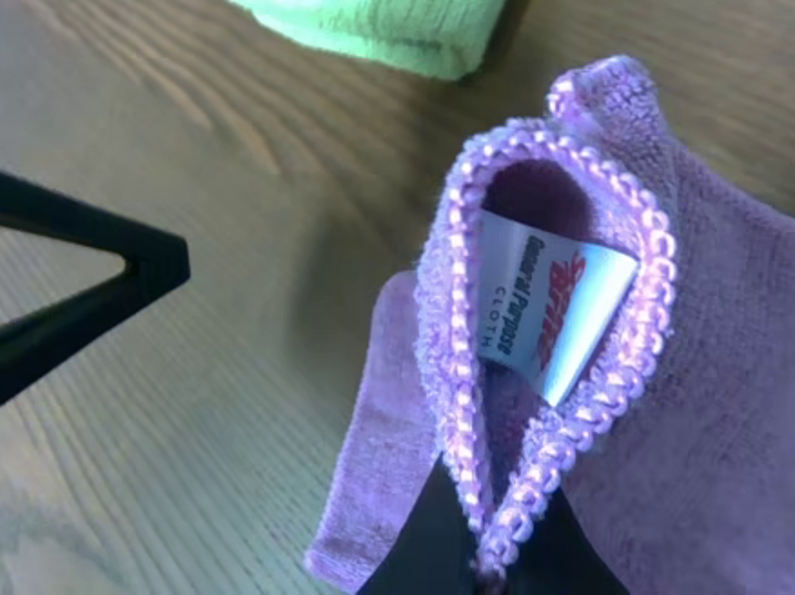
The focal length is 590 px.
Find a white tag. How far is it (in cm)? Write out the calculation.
Position in the image: (554, 278)
Opposite edges: (519, 373), (561, 237)
Span in pixels = sqrt((561 - 519)**2 + (373 - 237)**2) = 142 px
Physical span ~ 2.1 cm
Distance from the camera = focal length * physical span / span in pixels = 590 * 2.1 / 142 = 8.7 cm
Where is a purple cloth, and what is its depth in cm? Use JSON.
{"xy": [696, 485], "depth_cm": 18.0}
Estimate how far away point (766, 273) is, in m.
0.192
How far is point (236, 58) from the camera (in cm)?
32.4
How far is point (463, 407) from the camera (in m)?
0.076
